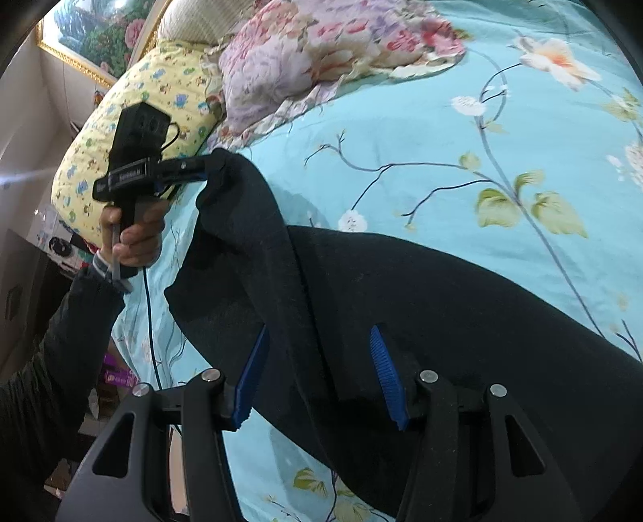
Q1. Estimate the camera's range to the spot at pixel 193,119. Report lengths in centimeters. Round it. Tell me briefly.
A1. Depth: 40 cm.

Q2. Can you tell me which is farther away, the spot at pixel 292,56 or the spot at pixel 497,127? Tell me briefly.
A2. That would be the spot at pixel 292,56.

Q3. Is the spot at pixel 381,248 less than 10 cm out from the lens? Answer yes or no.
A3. No.

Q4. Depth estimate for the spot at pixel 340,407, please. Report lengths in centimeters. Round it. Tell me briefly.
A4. 13 cm or so.

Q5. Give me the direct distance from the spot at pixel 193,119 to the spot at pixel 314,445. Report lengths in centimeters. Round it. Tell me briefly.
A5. 56 cm

